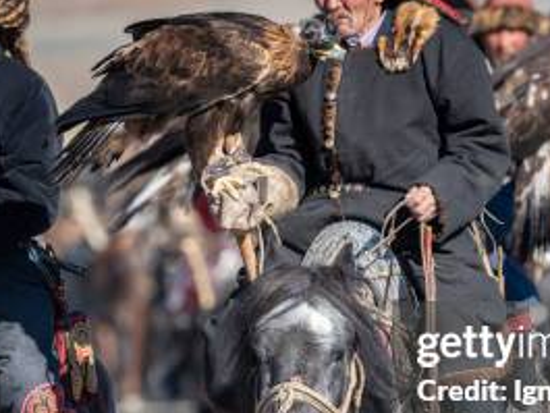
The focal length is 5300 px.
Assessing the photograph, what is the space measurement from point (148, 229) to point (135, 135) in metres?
35.0

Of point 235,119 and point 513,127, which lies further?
point 513,127

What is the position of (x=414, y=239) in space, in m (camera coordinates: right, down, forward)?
(0.44, 0.11, 16.92)

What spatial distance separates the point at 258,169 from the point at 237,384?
842mm

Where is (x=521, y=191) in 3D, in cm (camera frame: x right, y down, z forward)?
(105, -6, 2245)

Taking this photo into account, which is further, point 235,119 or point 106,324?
point 106,324

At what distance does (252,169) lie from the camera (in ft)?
53.0

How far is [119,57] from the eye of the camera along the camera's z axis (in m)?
16.9

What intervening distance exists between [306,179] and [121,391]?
39.4 metres

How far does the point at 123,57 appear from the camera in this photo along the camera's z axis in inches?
664

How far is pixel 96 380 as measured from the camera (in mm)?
18185

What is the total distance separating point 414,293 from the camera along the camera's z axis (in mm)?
16905

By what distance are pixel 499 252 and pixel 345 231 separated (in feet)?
5.83

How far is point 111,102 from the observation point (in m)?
16.7

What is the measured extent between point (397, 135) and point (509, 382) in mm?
1291

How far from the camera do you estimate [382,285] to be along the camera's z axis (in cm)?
1648

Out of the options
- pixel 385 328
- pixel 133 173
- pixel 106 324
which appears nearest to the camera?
pixel 385 328

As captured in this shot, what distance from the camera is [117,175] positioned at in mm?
19673

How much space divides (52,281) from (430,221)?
192 cm

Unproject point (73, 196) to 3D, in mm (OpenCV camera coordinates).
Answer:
(-1674, -86, 44033)

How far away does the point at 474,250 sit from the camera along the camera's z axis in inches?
682

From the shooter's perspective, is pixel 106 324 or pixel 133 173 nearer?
pixel 133 173

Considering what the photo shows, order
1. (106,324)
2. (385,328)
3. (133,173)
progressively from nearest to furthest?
(385,328) → (133,173) → (106,324)
